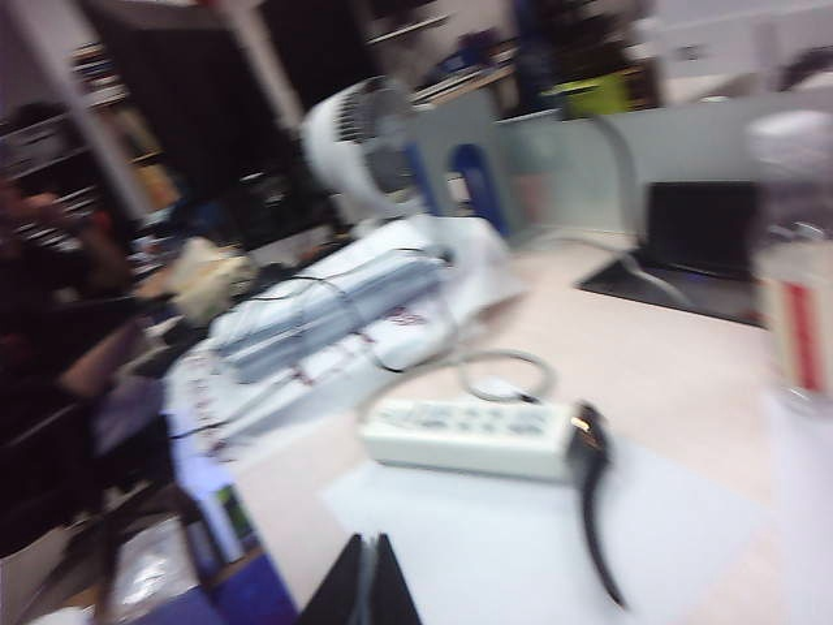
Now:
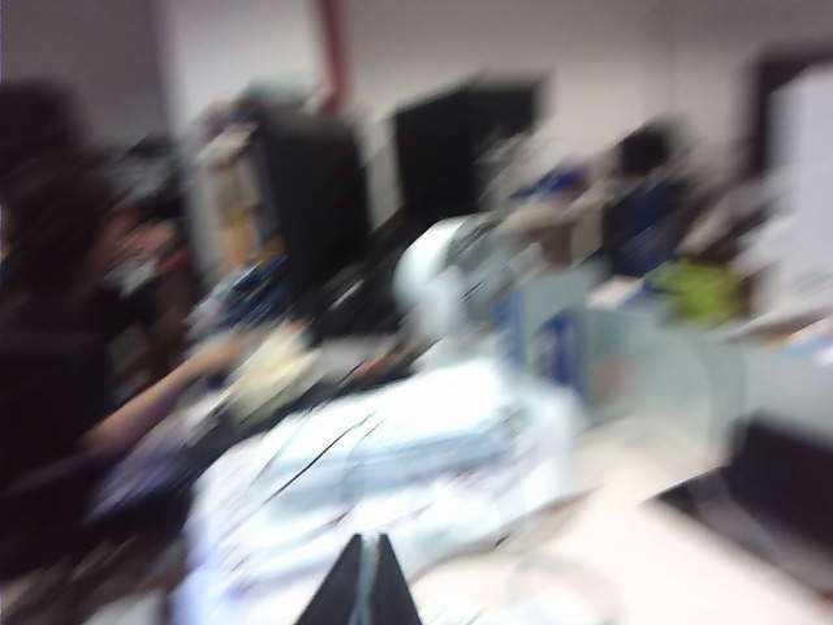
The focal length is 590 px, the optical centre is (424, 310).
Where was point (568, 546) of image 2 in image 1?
[501, 347]
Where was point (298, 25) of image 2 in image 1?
out of view
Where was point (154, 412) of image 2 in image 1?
[112, 355]
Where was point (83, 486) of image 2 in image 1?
[69, 443]
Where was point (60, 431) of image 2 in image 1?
[27, 396]
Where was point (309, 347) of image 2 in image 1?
[244, 254]
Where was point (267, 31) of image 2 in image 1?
out of view
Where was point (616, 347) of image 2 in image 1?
[528, 168]
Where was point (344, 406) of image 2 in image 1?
[278, 288]
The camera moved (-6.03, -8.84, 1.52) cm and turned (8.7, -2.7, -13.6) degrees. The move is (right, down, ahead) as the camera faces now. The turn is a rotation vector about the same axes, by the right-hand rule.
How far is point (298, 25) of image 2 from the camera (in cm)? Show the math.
In image 1: out of view, so can't triangulate
Estimated depth ≈ 309.4 cm
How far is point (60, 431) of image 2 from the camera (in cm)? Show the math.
In image 1: (27, 396)
Lens distortion: small
With the camera's turn undone = (27, 396) rotated by (-8.7, 2.7, 13.6) degrees = (39, 392)
Shift in y = 392 − 431 = -39 px
Pixels from centre = 392 − 310 = 82 px
Depth = (focal length × move down − pixels from centre × move ahead) ÷ shift = (590 × (-8.84) − 82 × 1.52) ÷ (-39) = (-5215.6 − 124.64) ÷ (-39) = -5340.24 ÷ (-39) = 136.9 cm
